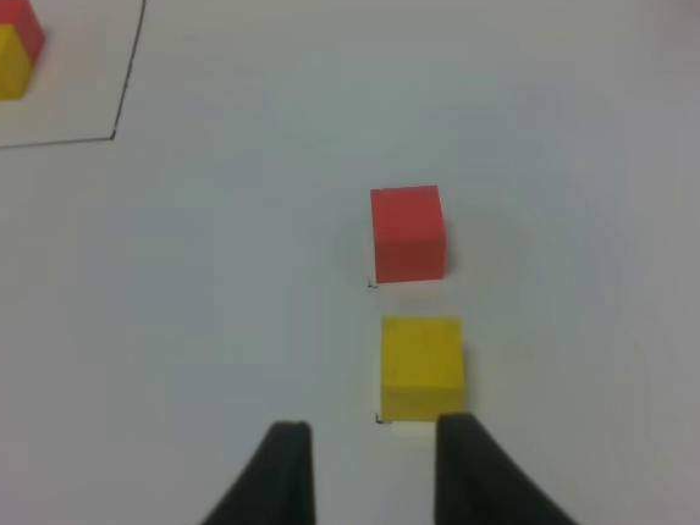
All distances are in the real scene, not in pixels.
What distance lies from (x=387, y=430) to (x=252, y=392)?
0.076 metres

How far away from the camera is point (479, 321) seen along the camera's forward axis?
1.378 ft

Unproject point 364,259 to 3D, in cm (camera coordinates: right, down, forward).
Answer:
(0.9, -0.2, 45.0)

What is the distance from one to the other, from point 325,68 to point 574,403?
32.0cm

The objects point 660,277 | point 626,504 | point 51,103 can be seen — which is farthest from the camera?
point 51,103

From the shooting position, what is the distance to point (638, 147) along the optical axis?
499mm

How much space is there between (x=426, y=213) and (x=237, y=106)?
0.199 meters

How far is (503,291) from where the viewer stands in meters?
0.432

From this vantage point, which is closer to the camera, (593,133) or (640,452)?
(640,452)

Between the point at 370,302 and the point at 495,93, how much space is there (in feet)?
0.683

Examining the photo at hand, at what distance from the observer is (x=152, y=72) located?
57.7cm

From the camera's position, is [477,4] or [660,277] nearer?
[660,277]

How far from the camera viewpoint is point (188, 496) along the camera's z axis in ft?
1.183

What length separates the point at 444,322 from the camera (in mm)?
371

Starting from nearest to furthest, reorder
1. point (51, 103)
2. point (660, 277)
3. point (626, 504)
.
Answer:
point (626, 504) < point (660, 277) < point (51, 103)

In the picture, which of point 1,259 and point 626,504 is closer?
point 626,504

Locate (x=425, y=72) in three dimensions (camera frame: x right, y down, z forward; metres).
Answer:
(0.057, -0.144, 0.563)

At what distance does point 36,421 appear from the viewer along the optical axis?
1.280 feet

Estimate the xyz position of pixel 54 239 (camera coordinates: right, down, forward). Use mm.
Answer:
(-190, -14, 473)

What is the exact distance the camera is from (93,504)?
360 mm

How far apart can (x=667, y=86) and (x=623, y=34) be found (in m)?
0.067

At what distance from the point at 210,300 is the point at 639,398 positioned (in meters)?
0.242

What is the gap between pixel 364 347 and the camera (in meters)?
0.410
